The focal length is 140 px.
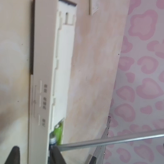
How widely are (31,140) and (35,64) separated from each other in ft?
0.219

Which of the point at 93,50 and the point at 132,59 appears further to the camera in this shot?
the point at 132,59

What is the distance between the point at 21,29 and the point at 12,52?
0.055 feet

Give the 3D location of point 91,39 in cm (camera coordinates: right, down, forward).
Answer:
(1.2, -6.2, 23.0)

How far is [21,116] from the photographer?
108 millimetres

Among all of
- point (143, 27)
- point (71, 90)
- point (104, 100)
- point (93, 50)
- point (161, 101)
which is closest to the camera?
point (71, 90)

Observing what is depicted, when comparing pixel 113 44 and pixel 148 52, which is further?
pixel 148 52

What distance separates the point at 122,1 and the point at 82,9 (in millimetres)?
246

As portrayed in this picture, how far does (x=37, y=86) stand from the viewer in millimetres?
105

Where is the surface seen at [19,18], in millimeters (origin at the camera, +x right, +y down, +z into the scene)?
(-40, -39, 83)

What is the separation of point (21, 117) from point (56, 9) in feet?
0.264

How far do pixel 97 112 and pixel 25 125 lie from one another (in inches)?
11.45

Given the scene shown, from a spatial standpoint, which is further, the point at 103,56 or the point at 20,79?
the point at 103,56

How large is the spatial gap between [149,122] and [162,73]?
17.6 centimetres

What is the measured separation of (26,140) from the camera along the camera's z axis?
12.1 centimetres

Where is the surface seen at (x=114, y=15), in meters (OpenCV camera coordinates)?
(0.066, -0.139, 0.343)

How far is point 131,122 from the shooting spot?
0.661 meters

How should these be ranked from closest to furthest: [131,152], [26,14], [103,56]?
[26,14] → [103,56] → [131,152]

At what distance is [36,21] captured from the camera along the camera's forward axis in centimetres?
8.9

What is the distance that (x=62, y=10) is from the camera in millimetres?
89

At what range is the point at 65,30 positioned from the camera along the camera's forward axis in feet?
0.317

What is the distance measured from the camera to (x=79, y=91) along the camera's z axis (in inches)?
9.05

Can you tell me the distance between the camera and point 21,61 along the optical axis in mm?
94
